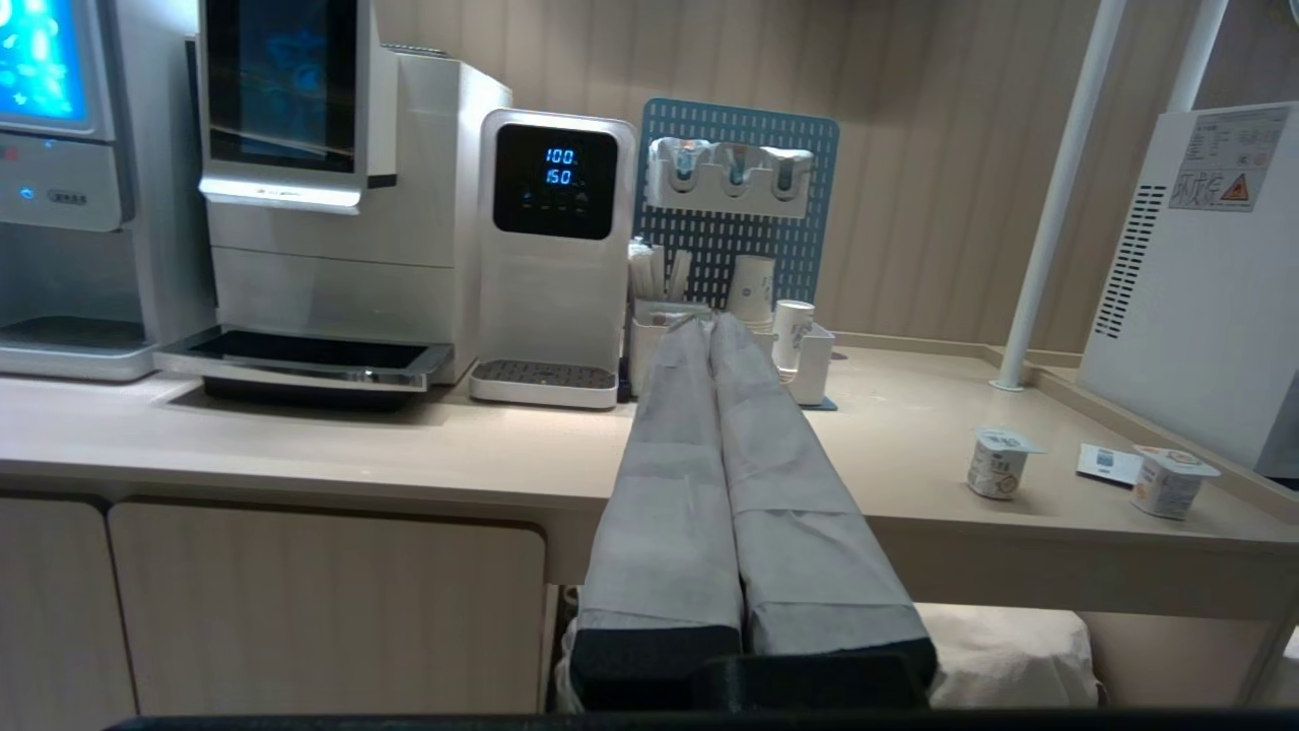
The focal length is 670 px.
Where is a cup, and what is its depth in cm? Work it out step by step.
Location: (796, 313)
Edge pixels: (786, 369), (796, 301)
Apparent size = √((796 - 786)² + (369 - 301)²) = 69 px
True size ≈ 9.4 cm
Distance = focal length × true size / apparent size = 670 × 9.4 / 69 = 91.3 cm
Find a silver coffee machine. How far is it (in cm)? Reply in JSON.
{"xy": [345, 115], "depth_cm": 66.6}
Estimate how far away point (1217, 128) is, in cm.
90.2
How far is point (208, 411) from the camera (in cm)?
72.5
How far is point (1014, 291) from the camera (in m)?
1.322
